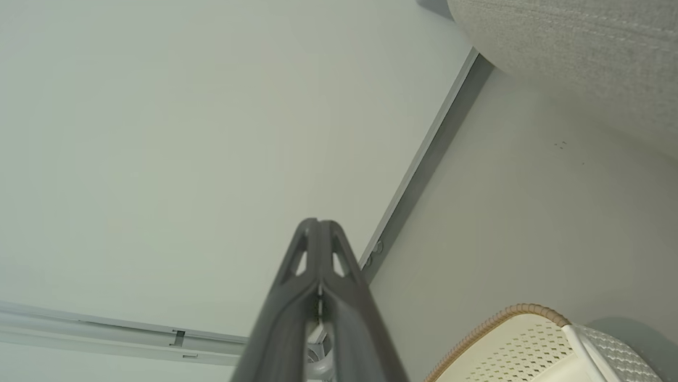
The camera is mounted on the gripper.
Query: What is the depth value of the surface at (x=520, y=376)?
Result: 49.6 centimetres
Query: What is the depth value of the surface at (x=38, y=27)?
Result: 55.9 centimetres
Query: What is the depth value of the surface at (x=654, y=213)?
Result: 44.3 centimetres
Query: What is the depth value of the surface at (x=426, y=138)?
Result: 80.4 centimetres
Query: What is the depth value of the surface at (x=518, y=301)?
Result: 58.0 centimetres
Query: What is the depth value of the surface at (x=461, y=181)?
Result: 77.5 centimetres
